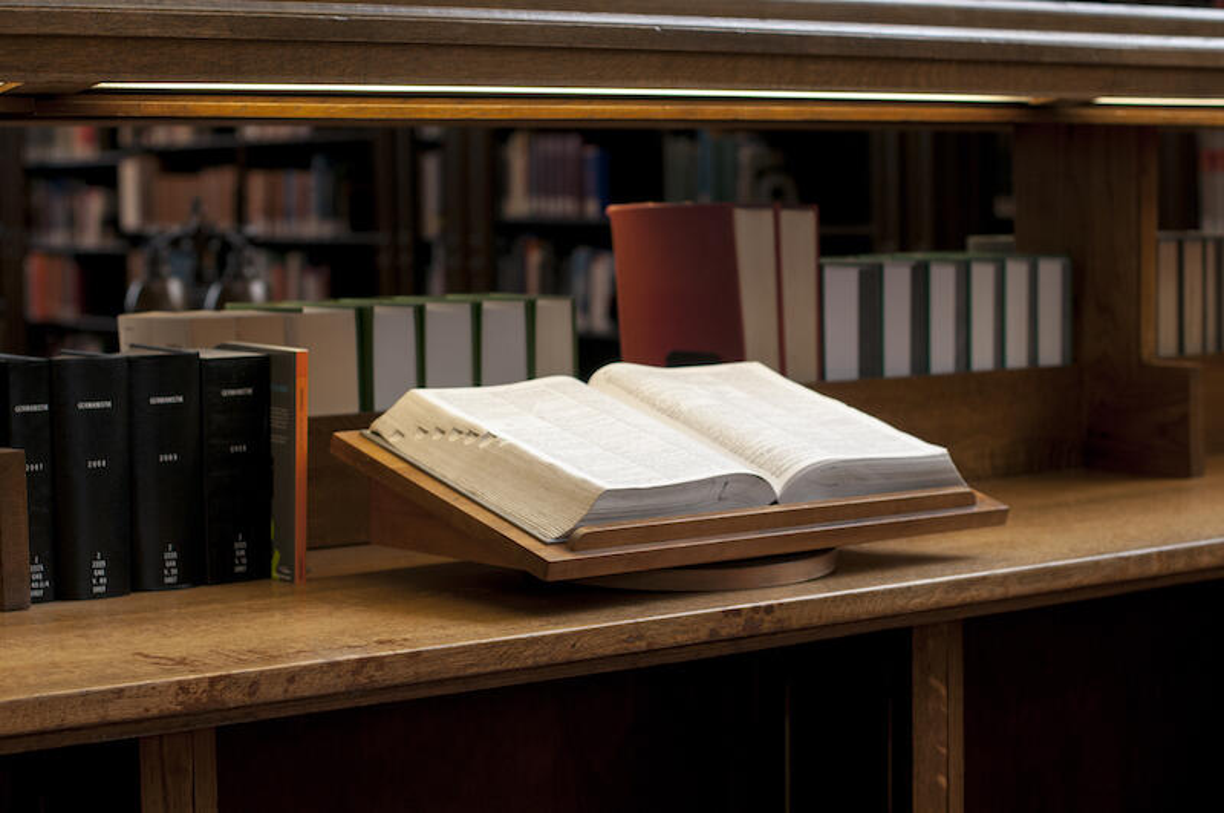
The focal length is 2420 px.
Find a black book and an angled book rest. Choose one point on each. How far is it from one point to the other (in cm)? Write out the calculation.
Black book: at (91, 475), depth: about 232.7 cm
Angled book rest: at (658, 538), depth: about 227.2 cm
Gap in the image plane: about 54.9 cm
Depth gap = 232.7 - 227.2 = 5.5 cm
Total distance = sqrt(gap in the image plane^2 + depth gap^2) = sqrt(54.9^2 + 5.5^2) = 55.2 cm
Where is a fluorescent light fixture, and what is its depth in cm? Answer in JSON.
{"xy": [537, 89], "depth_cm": 254.1}
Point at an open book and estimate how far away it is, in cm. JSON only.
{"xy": [651, 444], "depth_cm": 236.5}
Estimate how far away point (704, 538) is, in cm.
229.7
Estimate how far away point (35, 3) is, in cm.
214.1
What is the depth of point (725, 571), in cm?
233.5
